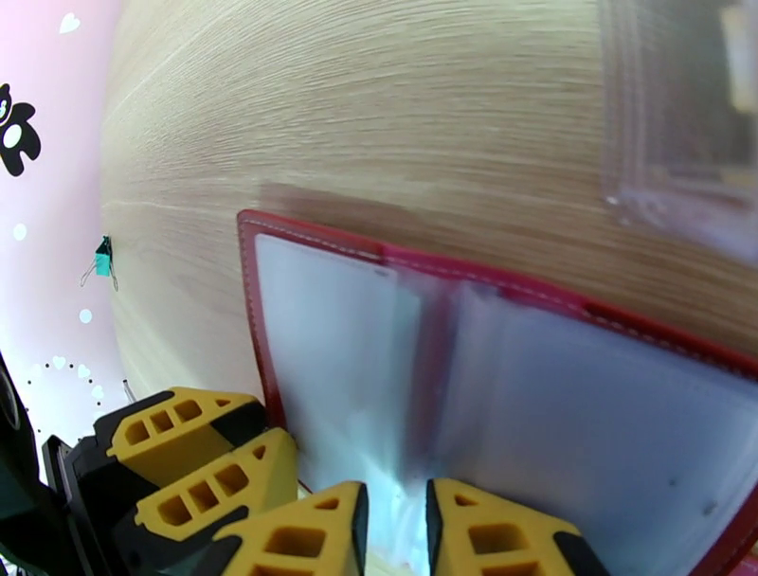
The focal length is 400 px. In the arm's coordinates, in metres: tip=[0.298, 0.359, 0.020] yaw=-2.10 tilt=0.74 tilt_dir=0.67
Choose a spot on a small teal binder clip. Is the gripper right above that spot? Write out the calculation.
Small teal binder clip: pixel (101, 258)
Going straight down, the gripper lands at: (419, 481)
Error right in the image ≈ -0.427 m
Error up in the image ≈ 0.035 m
Image right, in the arm's axes = (cos(yaw), sin(yaw)) = (cos(-2.10), sin(-2.10)) = (-0.505, -0.863)
Image up, in the arm's axes = (-sin(yaw), cos(yaw)) = (0.863, -0.505)
Move = error right * image right + error up * image up = -0.427 * (-0.505, -0.863) + 0.035 * (0.863, -0.505) = (0.246, 0.351) m
Target = tip + move = (0.298, 0.359) + (0.246, 0.351) = (0.544, 0.710) m
Length of the move = sqrt(0.246^2 + 0.351^2) = 0.429 m
Lined up (within 0.02 m)? 0.429 >= 0.02, so no
